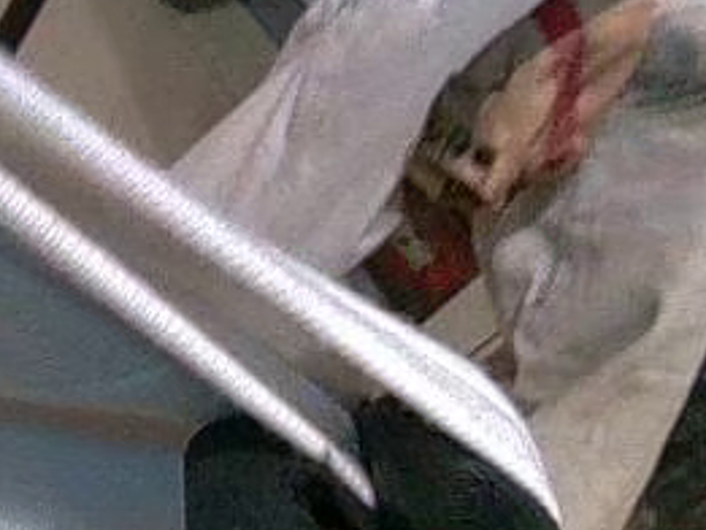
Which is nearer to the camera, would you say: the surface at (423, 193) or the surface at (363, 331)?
The surface at (363, 331).
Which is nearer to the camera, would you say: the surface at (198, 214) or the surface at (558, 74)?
The surface at (198, 214).
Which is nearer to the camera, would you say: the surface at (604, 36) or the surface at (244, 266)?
The surface at (244, 266).
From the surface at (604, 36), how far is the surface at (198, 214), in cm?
44 cm.
